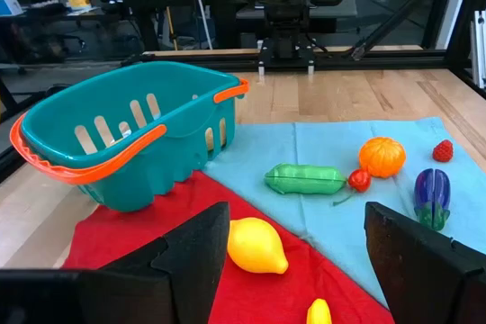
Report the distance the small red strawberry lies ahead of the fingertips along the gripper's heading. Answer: 9.6 inches
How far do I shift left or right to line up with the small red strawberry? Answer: right by 7.9 inches
